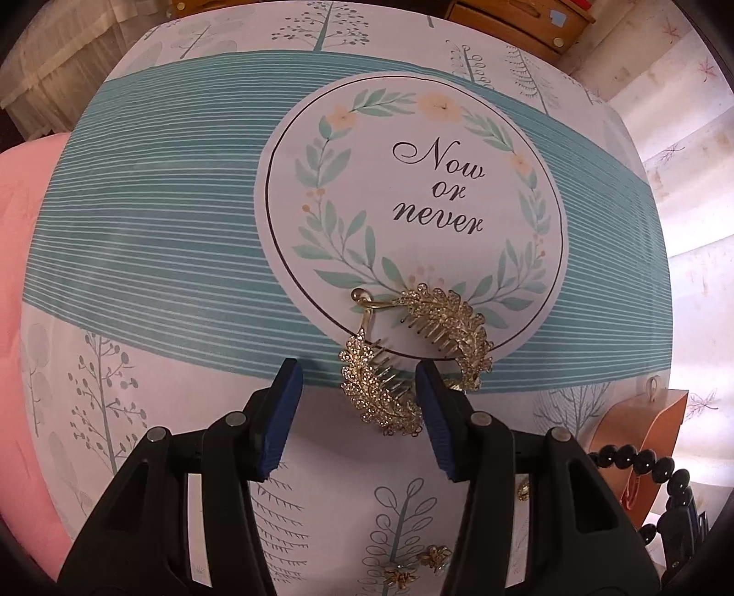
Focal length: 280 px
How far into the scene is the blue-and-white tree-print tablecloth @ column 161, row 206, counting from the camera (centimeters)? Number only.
13.2
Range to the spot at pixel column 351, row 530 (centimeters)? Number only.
11.6
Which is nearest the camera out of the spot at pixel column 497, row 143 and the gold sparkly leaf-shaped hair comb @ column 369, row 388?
gold sparkly leaf-shaped hair comb @ column 369, row 388
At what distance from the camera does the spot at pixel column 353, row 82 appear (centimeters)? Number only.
15.9
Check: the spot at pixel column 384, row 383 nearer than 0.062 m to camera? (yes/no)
No.
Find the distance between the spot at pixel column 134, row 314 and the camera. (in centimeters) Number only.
12.1
